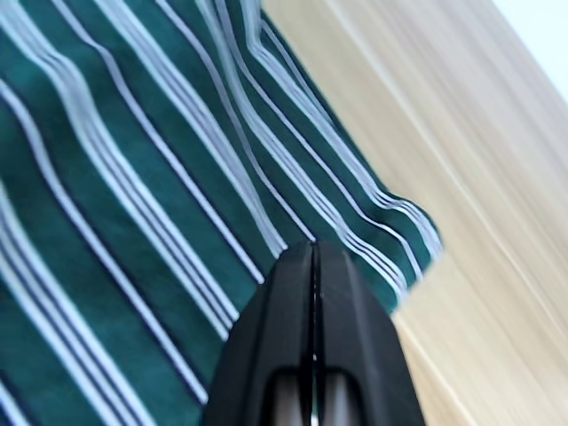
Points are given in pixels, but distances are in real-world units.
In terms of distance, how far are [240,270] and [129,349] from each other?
48mm

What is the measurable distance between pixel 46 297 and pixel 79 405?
3.6 cm

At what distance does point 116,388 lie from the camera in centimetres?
9.0

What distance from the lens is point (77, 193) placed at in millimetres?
101

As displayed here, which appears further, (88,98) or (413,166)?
(413,166)

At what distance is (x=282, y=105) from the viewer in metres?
0.165

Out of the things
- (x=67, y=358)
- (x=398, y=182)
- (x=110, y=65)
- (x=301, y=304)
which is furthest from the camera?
(x=398, y=182)

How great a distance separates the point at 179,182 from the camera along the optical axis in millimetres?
117

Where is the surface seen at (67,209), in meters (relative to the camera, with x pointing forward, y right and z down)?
(0.099, -0.082, -0.007)

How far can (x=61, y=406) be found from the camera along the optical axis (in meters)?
0.082

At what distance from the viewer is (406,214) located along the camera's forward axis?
17.7cm

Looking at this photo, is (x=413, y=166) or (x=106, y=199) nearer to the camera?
(x=106, y=199)

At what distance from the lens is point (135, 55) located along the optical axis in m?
0.124

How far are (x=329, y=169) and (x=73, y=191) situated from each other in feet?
0.410

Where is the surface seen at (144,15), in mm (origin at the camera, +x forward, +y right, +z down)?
(133, -73, -106)

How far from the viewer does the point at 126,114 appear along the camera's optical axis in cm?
11.5

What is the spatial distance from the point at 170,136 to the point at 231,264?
6.4 cm

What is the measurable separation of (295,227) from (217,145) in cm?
5.6

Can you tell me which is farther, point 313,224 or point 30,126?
point 313,224

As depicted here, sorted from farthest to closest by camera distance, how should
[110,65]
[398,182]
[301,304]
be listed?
[398,182]
[110,65]
[301,304]

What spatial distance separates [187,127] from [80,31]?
0.205 feet

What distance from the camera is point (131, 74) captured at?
0.395ft

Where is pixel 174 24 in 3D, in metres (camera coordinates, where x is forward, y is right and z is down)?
(0.139, -0.061, -0.106)
